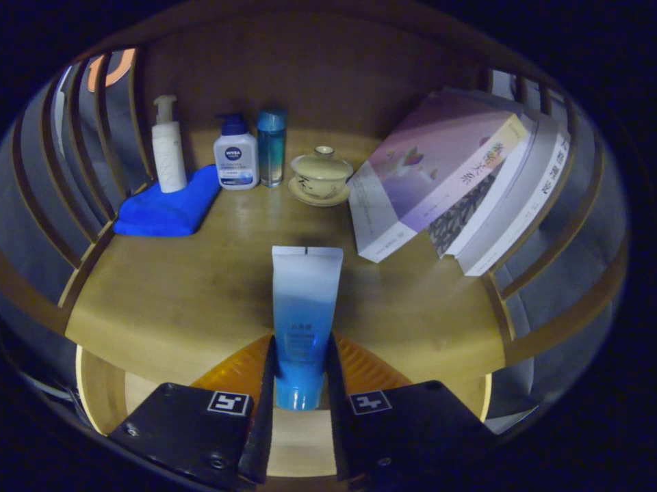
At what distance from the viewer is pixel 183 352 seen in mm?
135

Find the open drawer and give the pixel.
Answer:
(100, 389)

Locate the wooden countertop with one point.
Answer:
(169, 301)

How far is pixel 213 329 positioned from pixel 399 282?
19.2 cm

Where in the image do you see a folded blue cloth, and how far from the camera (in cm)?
(169, 209), 22.4 cm

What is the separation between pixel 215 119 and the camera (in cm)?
23.8

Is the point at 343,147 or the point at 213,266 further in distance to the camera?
the point at 343,147

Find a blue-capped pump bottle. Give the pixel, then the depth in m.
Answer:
[235,155], 0.253 m

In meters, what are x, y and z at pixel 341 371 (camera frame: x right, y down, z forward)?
(0.008, 0.069, 0.090)

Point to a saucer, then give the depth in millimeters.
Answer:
[331,201], 291 millimeters

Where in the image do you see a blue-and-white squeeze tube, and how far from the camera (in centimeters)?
[302, 321], 12.0 centimeters

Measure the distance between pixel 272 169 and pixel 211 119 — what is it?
0.138m

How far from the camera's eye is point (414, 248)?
0.271 meters

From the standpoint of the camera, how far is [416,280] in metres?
0.233

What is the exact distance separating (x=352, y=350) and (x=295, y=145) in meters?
0.306

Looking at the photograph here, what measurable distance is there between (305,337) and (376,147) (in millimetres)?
310

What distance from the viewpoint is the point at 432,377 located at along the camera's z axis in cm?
15.1

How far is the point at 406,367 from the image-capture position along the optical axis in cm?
15.9

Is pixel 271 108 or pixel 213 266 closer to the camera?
pixel 213 266

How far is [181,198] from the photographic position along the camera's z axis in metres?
0.249

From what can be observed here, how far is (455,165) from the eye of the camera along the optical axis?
15.0 centimetres

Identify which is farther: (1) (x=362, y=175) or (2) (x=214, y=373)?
(1) (x=362, y=175)

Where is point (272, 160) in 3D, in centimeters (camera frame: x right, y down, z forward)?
(-7.8, -14.3, 28.8)
